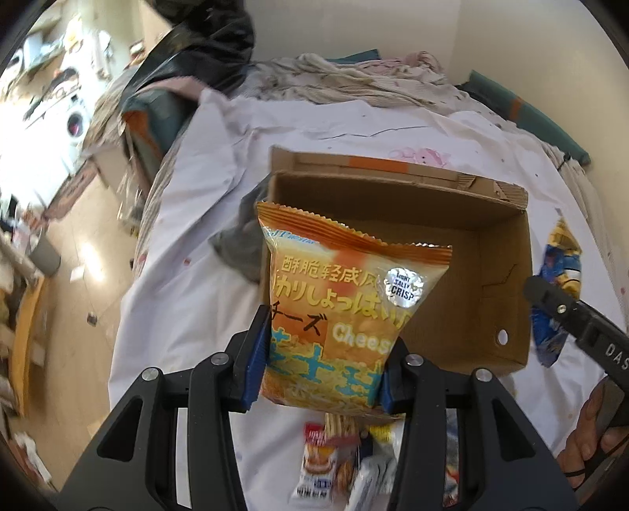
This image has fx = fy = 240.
Query: camera to the point at x=374, y=367 distance pls
Measure in meters.
Result: About 0.080 m.
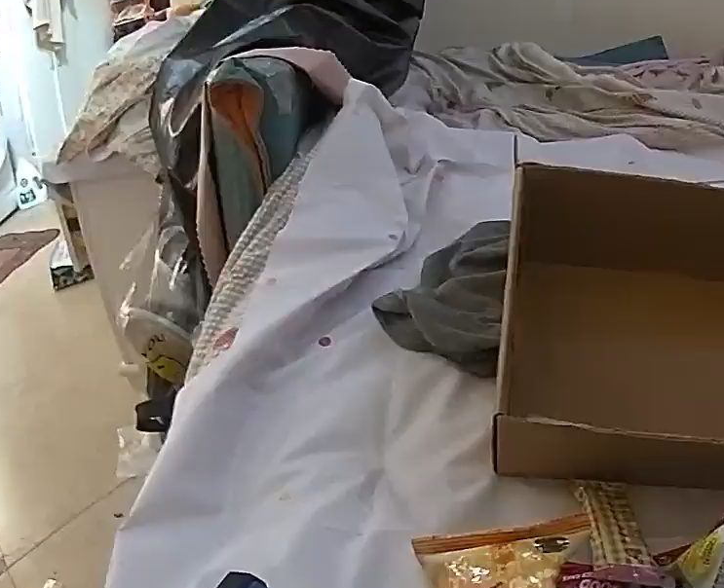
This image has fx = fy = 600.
Query: camera to the point at x=48, y=236 distance pls
Measure in meters.
Result: About 2.264 m.
